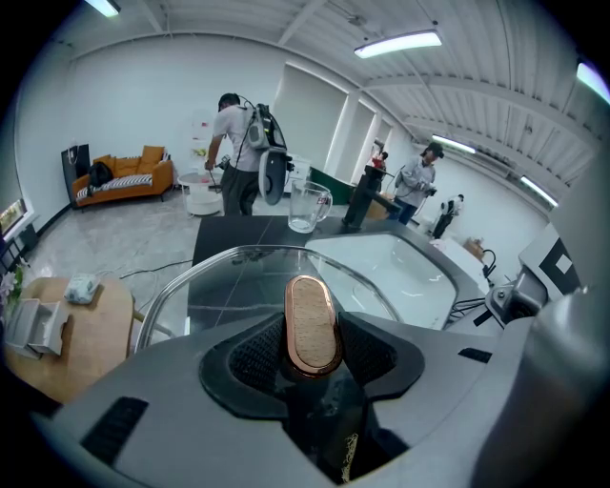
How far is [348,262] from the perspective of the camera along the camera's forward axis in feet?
0.995

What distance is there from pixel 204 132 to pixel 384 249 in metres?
2.659

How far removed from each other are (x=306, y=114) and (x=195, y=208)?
101.85 inches

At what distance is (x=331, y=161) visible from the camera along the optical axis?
3.152 m

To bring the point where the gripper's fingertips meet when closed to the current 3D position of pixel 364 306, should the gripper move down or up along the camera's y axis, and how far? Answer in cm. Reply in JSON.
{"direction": "down", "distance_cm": 3.9}

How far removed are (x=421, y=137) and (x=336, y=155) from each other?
3.406 m

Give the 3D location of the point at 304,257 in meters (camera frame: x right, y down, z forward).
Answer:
(-0.009, 0.025, 0.245)

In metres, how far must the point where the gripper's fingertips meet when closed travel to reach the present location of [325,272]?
0.123

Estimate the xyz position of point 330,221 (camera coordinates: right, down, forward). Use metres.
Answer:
(0.059, -0.062, 0.405)

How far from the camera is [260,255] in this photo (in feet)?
0.721

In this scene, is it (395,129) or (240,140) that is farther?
(395,129)

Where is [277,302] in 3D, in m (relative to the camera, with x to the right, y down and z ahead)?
(-0.040, 0.075, 0.171)

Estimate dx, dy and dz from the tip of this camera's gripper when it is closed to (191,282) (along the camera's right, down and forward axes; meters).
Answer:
(-0.157, -0.004, 0.039)

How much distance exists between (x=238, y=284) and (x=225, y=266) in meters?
0.037

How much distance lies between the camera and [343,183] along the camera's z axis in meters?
2.921

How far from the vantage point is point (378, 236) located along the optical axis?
44.6cm

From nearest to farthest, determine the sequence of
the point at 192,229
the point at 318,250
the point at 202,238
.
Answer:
the point at 202,238 → the point at 318,250 → the point at 192,229

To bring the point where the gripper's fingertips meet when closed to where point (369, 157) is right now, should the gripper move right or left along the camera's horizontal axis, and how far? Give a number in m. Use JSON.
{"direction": "right", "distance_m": 1.661}

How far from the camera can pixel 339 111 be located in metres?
2.491

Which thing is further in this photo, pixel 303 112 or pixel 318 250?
pixel 303 112

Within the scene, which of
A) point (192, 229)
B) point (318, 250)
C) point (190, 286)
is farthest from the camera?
point (192, 229)

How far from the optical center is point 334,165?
319.2 centimetres

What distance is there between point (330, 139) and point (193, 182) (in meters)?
2.924

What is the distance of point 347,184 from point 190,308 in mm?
3389

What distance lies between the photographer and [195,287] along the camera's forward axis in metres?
0.147

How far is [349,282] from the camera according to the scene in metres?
0.224

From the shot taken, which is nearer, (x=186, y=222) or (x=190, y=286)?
(x=190, y=286)
